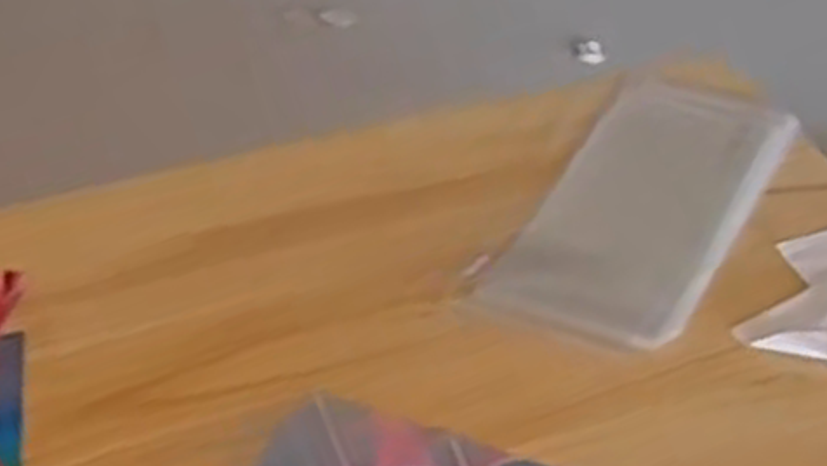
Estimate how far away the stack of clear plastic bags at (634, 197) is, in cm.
110.4
